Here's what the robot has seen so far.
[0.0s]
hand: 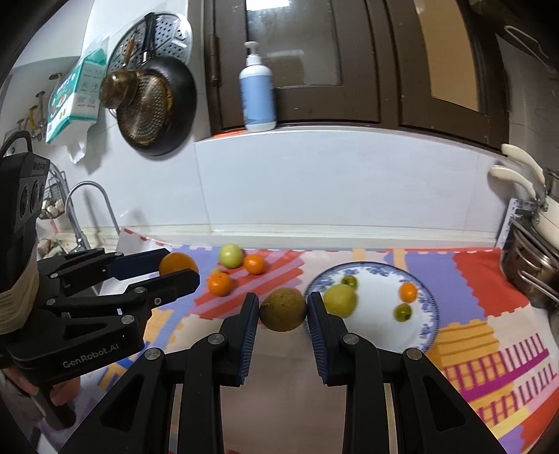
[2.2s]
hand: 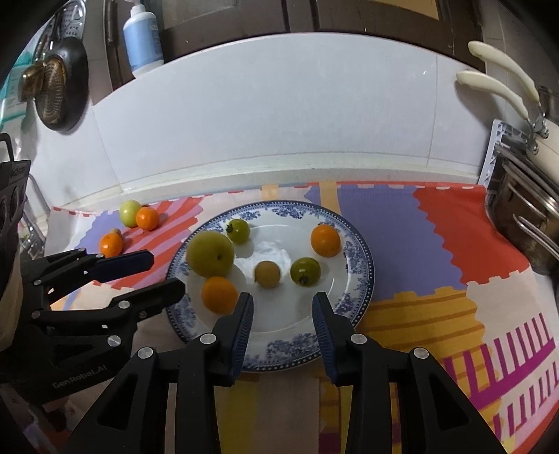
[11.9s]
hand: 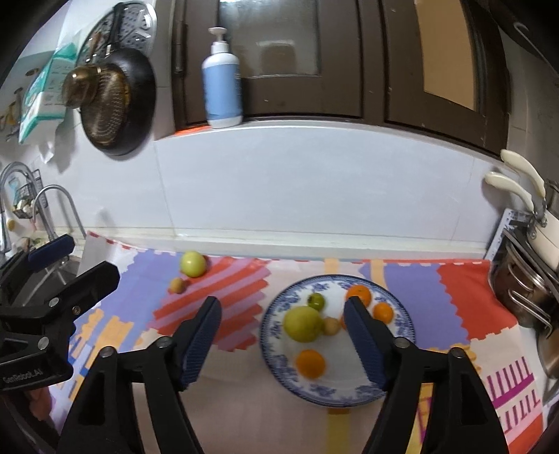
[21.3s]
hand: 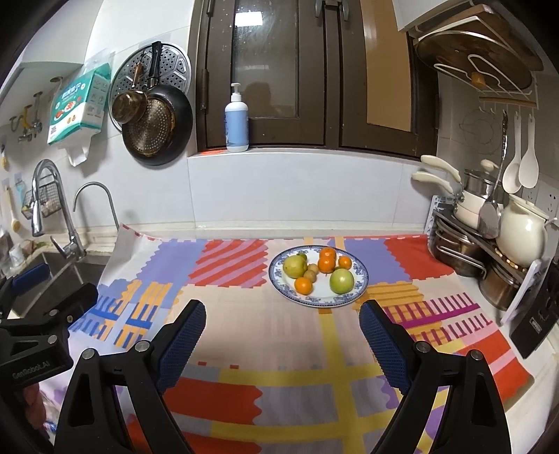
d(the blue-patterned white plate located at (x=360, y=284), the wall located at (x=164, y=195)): 555 millimetres
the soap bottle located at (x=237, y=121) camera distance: 460 millimetres
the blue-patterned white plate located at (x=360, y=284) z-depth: 419 millimetres
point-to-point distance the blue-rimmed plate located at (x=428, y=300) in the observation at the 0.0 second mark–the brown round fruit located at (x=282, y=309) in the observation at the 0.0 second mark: 296 millimetres
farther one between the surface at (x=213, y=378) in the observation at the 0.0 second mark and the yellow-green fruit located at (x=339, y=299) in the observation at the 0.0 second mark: the yellow-green fruit located at (x=339, y=299) in the observation at the 0.0 second mark
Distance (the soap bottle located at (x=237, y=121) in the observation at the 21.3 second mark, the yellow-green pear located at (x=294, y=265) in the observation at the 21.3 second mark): 370 millimetres
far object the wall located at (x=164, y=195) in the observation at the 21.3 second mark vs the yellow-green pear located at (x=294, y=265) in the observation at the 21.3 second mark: the wall
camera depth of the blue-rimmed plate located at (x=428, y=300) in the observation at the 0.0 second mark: 277 millimetres
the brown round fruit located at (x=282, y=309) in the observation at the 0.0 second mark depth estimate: 106 millimetres
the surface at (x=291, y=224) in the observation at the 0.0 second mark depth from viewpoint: 431 millimetres
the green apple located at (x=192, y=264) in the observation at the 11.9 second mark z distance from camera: 356 millimetres
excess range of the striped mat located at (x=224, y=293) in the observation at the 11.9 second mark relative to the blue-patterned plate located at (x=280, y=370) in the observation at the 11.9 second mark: 120 millimetres
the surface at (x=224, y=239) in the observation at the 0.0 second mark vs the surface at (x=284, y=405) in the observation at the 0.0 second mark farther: the surface at (x=224, y=239) in the observation at the 0.0 second mark
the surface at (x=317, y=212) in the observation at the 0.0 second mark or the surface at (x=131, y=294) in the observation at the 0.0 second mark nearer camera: the surface at (x=131, y=294) in the observation at the 0.0 second mark
